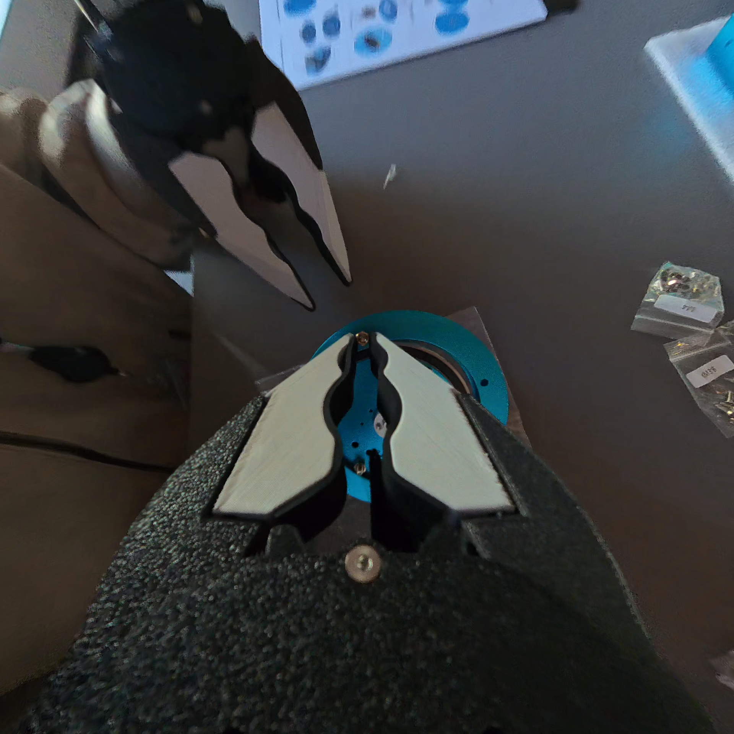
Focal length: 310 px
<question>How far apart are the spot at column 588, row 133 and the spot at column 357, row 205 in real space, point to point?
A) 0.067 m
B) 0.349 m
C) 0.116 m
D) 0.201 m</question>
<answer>D</answer>
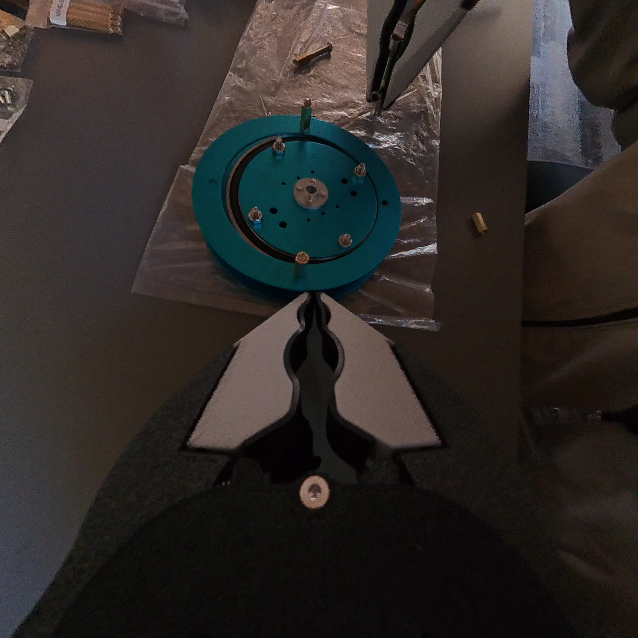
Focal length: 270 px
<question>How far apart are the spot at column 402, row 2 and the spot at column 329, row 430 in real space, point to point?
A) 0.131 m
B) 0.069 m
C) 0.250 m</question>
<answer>C</answer>
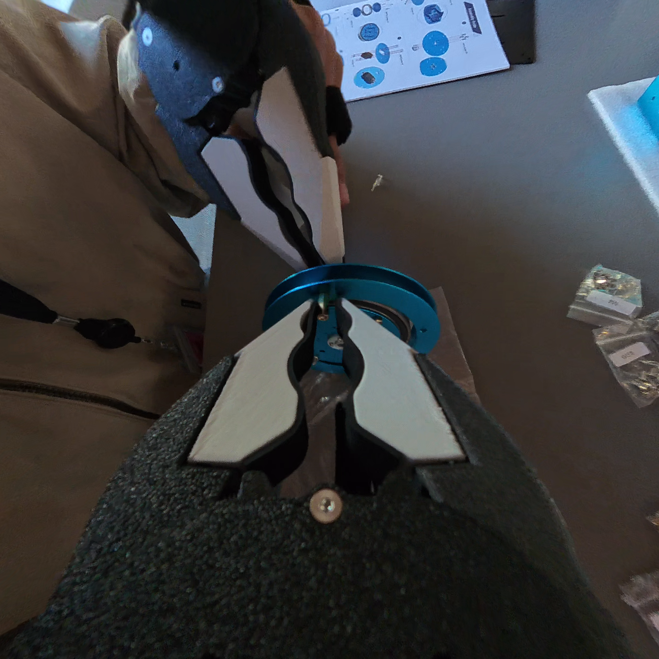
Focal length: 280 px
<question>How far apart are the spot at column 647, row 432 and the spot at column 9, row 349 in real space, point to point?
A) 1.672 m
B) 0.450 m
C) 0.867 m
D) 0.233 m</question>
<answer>B</answer>
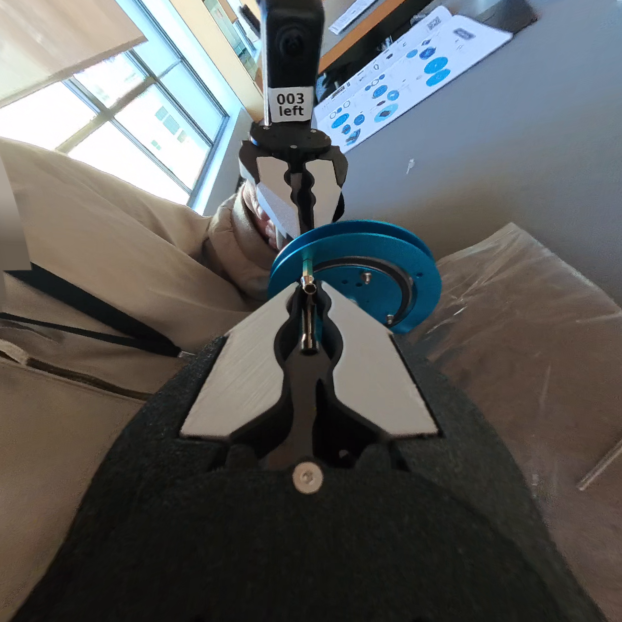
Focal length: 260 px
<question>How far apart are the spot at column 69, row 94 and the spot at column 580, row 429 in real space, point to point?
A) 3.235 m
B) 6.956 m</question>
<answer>A</answer>
